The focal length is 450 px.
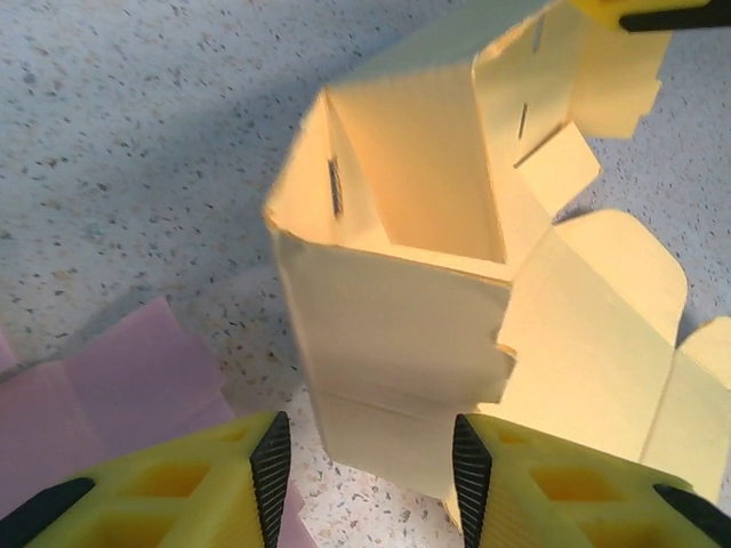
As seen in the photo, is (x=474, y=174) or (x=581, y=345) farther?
(x=581, y=345)

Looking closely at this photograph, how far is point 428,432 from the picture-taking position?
10.1 cm

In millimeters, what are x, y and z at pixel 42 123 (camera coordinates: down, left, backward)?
(-57, 124, -169)

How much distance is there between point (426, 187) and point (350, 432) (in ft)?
0.212

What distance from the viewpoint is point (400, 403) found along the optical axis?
0.097 meters

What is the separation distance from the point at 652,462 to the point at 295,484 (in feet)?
0.577

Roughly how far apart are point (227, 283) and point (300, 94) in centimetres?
10.7

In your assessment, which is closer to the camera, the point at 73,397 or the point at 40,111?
the point at 73,397

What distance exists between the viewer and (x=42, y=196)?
0.160 metres

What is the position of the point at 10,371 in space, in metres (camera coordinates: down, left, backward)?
(0.031, 0.111, -0.137)

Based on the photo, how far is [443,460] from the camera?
4.26 inches

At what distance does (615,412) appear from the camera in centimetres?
21.9

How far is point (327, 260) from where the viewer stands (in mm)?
76

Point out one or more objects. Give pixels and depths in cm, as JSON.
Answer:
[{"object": "box", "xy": [394, 343], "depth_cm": 8.4}]

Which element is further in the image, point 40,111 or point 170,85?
point 170,85

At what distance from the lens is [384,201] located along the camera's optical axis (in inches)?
4.43

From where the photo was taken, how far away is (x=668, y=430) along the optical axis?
0.740 ft

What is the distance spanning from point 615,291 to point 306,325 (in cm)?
22.3
